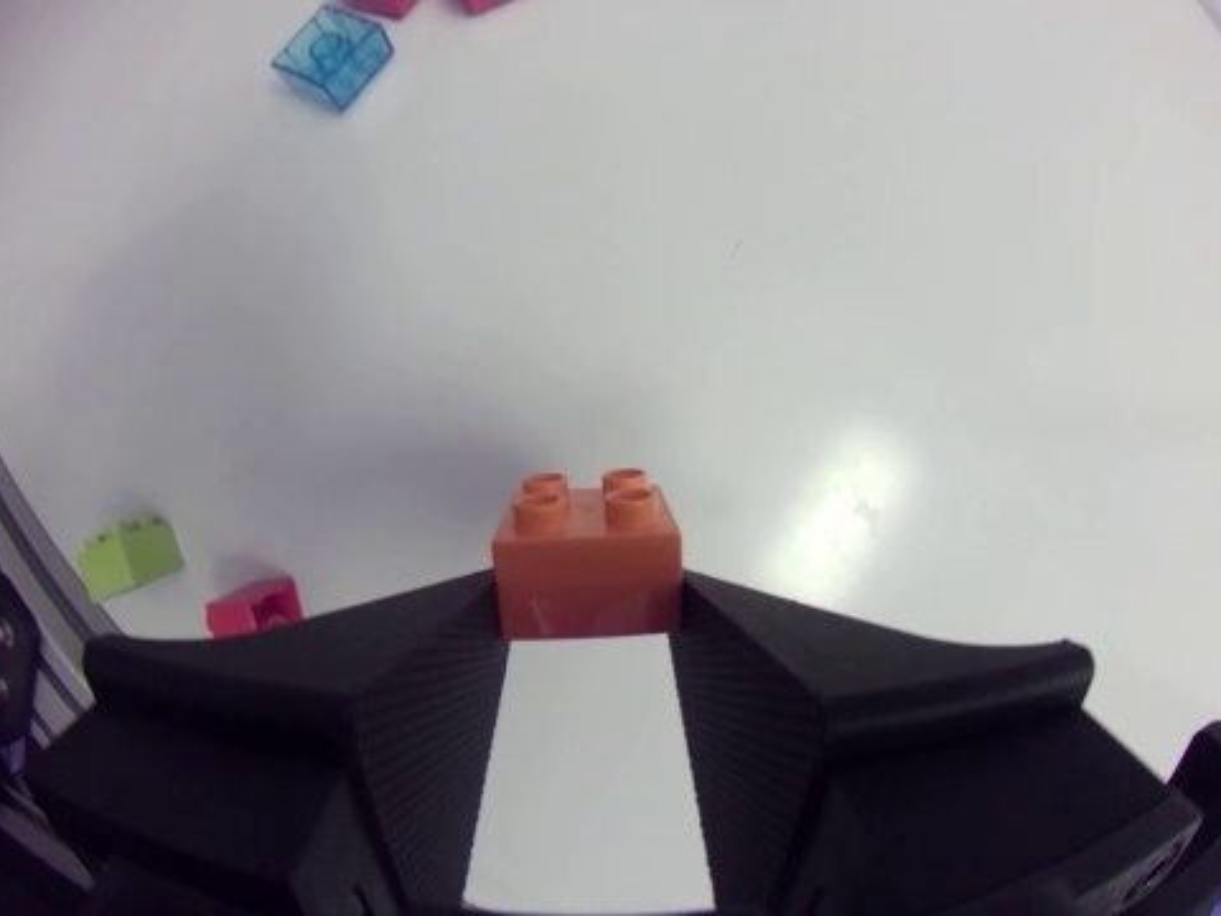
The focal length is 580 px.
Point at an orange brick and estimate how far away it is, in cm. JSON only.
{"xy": [588, 543], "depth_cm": 9.3}
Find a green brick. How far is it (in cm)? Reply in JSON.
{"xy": [131, 555], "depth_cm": 15.1}
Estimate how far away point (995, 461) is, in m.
0.18
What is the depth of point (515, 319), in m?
0.18
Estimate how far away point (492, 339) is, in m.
0.18
